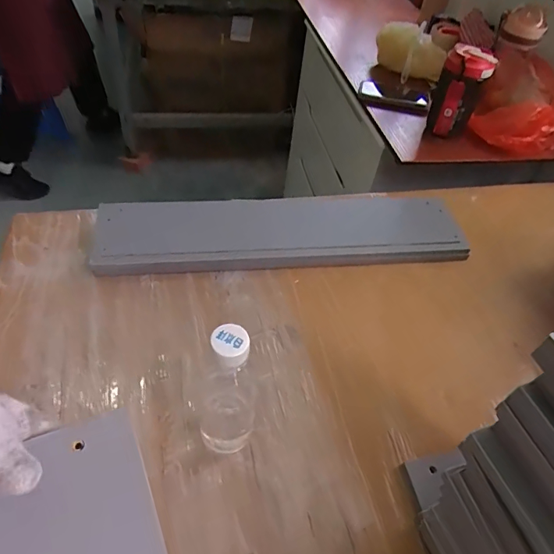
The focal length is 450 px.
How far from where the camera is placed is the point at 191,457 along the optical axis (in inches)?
18.41

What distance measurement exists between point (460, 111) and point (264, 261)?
493mm

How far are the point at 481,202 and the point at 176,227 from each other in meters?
0.542

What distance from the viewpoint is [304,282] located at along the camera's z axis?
2.124 feet

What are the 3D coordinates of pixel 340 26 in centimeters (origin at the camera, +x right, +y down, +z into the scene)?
(25.1, -98.9, 177.0)

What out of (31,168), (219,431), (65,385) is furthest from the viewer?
(31,168)

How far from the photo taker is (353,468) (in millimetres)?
483

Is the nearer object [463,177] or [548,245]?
[548,245]

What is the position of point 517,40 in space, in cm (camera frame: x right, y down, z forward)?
(45.1, -44.2, 84.1)

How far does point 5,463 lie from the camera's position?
26.8 cm

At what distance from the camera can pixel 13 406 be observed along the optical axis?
1.025ft

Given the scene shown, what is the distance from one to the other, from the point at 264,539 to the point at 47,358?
325 mm

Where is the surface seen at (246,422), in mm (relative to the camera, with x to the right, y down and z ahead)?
(-31, 146, 449)

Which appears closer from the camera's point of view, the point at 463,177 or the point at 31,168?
the point at 463,177

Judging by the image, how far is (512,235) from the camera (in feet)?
2.551

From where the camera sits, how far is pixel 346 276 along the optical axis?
66.6 centimetres

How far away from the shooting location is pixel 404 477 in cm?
48.0

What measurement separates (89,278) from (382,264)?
1.394 feet

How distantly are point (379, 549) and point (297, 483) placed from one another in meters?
0.098

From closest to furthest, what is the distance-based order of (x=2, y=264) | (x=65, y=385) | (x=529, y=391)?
(x=529, y=391) < (x=65, y=385) < (x=2, y=264)

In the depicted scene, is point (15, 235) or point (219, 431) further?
point (15, 235)

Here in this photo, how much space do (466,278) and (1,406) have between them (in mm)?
633

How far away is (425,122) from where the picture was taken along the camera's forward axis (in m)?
0.918
